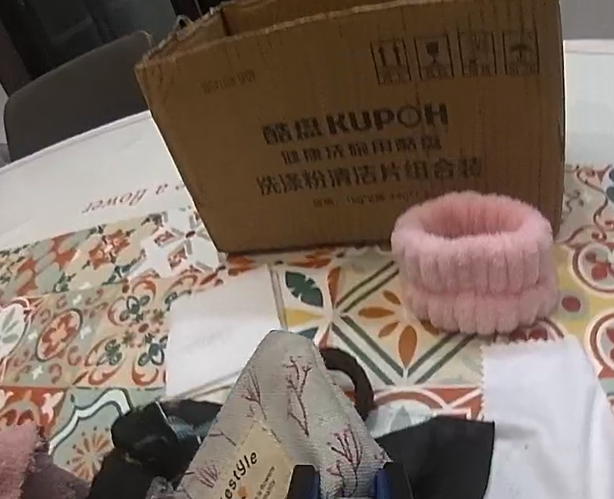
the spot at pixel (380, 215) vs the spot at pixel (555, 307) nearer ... the spot at pixel (555, 307)
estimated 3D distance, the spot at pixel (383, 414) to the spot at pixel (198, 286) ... 17.0 cm
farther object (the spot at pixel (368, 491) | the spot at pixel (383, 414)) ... the spot at pixel (383, 414)
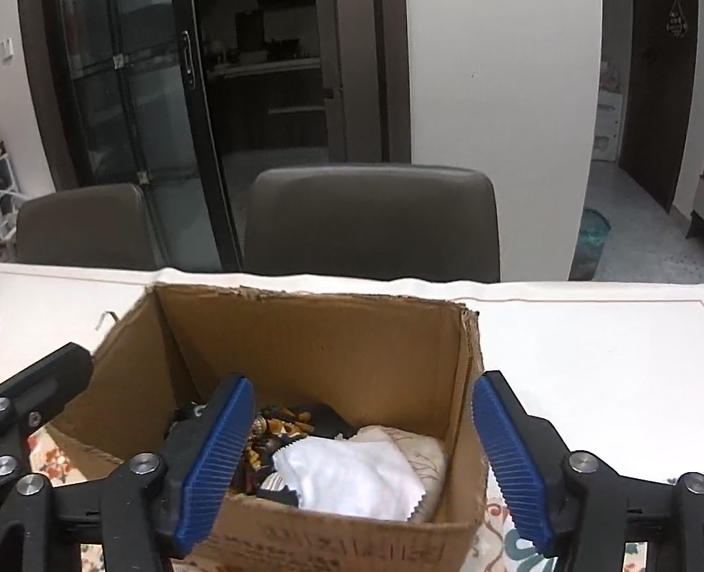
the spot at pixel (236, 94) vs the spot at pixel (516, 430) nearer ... the spot at pixel (516, 430)
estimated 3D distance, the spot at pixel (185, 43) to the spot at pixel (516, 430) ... 152.5 cm
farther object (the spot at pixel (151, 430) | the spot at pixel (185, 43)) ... the spot at pixel (185, 43)
